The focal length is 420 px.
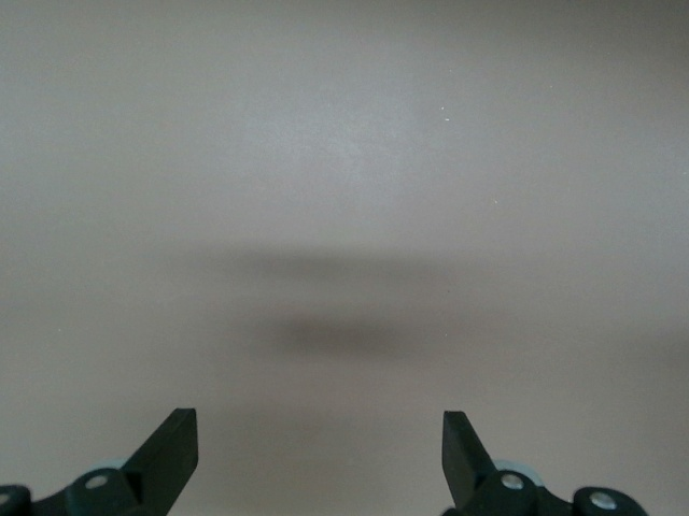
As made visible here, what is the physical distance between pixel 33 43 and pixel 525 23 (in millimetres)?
500

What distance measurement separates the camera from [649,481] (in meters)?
0.508

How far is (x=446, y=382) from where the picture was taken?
1.586 ft

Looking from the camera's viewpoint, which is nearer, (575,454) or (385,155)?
(385,155)

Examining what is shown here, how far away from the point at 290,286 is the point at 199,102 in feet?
0.704

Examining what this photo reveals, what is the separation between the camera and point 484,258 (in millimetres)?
460

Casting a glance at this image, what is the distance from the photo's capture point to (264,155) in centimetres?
43.9

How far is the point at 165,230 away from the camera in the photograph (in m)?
0.450

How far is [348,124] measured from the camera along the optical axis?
1.432 feet

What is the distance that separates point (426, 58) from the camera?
428 millimetres

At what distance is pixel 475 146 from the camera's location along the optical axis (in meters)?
0.441

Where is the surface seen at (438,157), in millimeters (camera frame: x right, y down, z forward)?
(97, -113, 443)

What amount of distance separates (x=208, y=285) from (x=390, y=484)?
1.053 feet

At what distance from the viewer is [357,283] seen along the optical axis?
464mm

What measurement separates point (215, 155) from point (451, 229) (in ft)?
0.866

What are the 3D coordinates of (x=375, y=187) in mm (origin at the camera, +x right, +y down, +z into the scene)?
(30, -82, 447)

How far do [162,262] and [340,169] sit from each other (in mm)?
220

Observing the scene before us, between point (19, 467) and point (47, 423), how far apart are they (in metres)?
0.074

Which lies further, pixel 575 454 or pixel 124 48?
pixel 575 454

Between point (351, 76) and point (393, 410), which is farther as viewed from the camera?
point (393, 410)

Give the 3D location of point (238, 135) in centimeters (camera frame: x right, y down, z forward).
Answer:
(-11.4, -13.4, 43.6)
